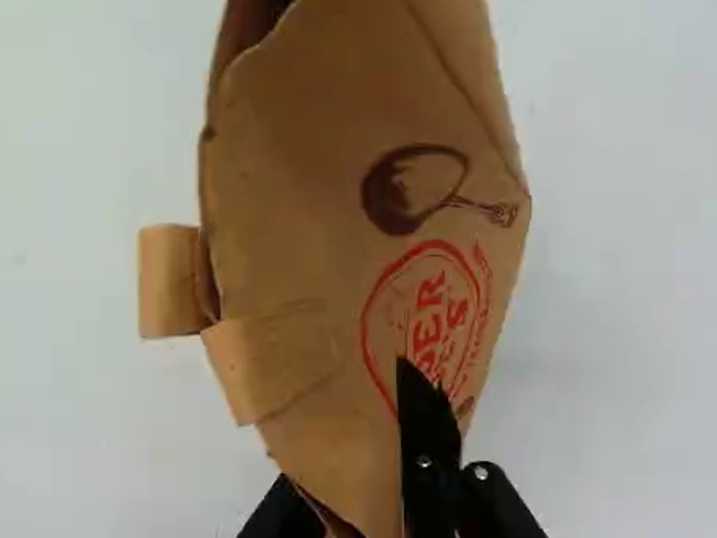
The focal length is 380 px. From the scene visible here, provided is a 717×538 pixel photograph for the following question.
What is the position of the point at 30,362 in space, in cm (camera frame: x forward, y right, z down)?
(51.4, -42.9, 12.5)

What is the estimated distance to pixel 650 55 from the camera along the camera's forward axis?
18.51 inches

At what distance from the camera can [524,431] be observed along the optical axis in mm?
456

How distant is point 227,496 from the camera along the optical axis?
485mm

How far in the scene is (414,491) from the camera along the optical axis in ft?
0.362

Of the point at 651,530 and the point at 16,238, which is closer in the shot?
the point at 651,530

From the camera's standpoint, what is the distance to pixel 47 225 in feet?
1.716

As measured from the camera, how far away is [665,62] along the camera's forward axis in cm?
46.8

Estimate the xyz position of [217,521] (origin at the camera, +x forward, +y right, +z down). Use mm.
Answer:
(485, -190, 339)

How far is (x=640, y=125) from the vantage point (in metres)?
0.466

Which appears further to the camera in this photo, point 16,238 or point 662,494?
point 16,238

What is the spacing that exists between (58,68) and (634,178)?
2.450 feet

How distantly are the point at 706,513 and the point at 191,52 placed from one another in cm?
91.1

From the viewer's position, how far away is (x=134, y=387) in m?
0.503

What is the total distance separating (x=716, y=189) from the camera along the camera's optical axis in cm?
45.2

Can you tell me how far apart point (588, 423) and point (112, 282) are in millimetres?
649

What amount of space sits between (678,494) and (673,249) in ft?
1.083

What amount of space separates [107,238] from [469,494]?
1.806 ft

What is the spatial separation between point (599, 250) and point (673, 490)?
340mm

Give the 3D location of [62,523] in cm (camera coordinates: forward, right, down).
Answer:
(50.0, -40.2, 34.4)
